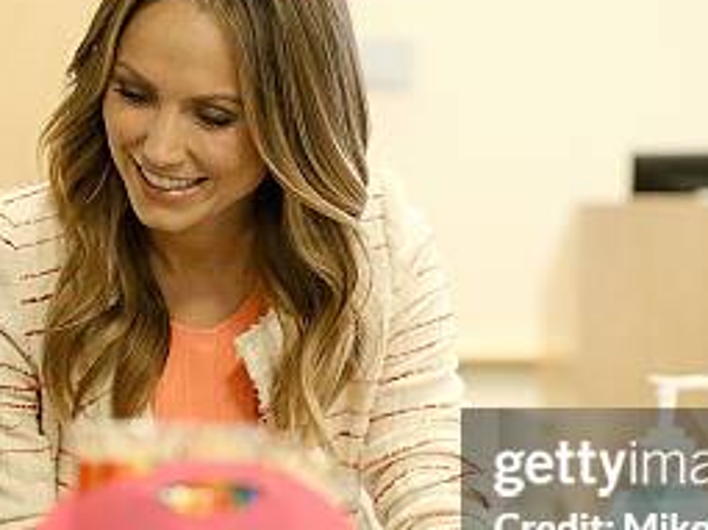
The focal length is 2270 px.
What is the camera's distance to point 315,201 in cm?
198

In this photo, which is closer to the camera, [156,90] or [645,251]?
[156,90]

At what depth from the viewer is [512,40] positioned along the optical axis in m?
4.63

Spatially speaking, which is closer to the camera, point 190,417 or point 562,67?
point 190,417

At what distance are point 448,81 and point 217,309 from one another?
2615 millimetres

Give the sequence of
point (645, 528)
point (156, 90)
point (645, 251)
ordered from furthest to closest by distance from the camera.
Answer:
point (645, 251) > point (156, 90) > point (645, 528)

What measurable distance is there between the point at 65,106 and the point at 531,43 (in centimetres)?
275

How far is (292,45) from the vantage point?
197 centimetres

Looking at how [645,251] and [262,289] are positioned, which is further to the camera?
[645,251]

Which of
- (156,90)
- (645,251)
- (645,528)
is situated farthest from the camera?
(645,251)

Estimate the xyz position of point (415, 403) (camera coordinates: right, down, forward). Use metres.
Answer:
(0.06, 0.13, 2.06)

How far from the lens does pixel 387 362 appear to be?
81.3 inches

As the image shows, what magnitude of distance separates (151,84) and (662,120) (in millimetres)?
2842

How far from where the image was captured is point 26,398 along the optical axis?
193 cm

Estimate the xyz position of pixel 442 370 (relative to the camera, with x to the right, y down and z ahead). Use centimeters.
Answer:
(8, 10, 209)

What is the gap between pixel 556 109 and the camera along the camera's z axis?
15.2 ft

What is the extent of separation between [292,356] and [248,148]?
187 millimetres

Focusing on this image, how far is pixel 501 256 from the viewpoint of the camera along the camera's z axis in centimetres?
462

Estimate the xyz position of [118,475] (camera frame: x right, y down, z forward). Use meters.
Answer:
(-0.10, 0.09, 0.96)

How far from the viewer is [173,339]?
2.01 m

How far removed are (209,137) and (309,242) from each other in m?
0.16

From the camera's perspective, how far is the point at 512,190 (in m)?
4.62

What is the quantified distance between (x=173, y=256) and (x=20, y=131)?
2660mm
